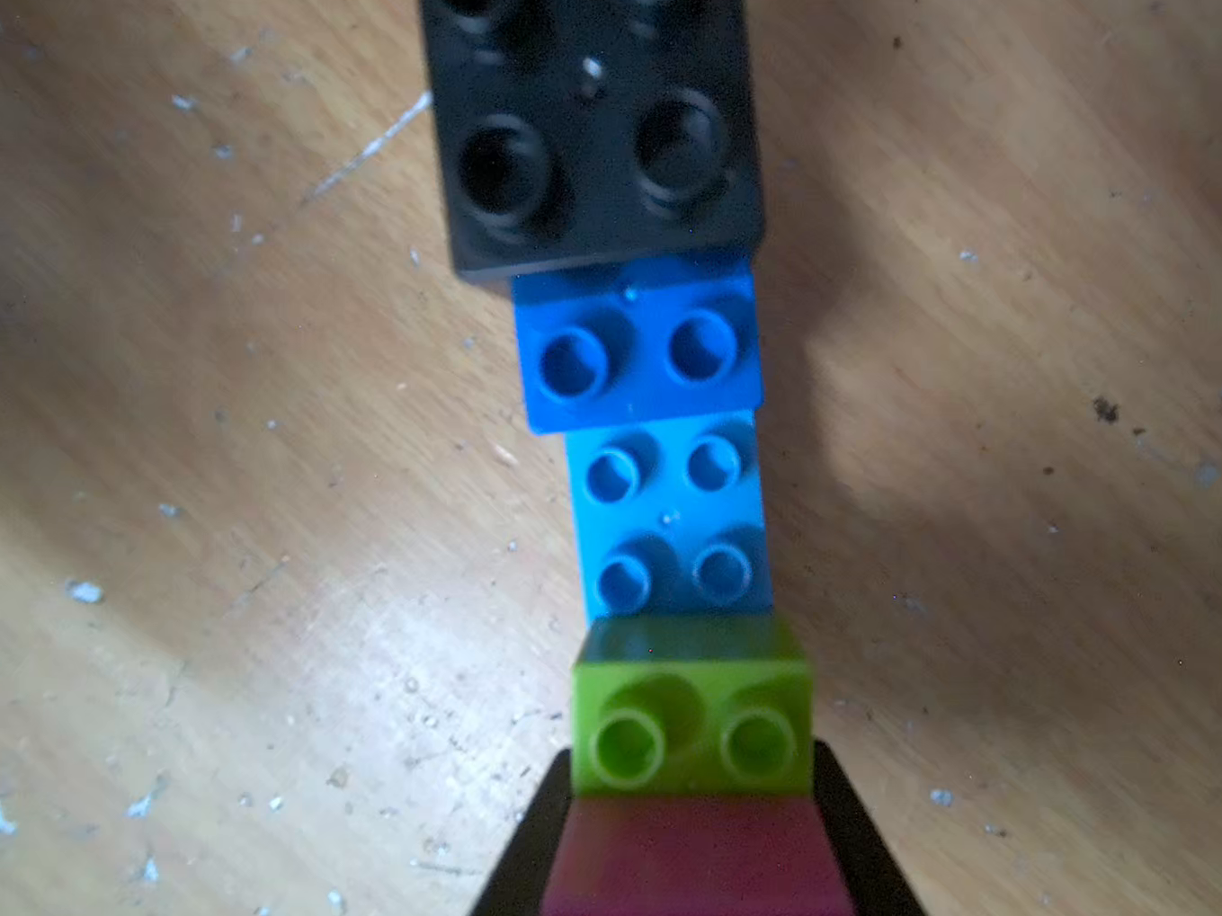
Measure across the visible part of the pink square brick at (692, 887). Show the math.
True size ≈ 2.9 cm
Edge pixels: (546, 887), (846, 887)
Size in pixels = 846 - 546 = 300 px
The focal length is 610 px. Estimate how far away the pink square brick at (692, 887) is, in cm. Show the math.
Depth = focal length × true size / size in pixels = 610 × 2.9 / 300 = 5.9 cm
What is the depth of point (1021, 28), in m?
0.109
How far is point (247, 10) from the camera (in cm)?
11.6
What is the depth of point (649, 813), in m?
0.068
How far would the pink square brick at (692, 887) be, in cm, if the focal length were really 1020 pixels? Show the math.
Depth = focal length × true size / size in pixels = 1020 × 2.9 / 300 = 9.9 cm
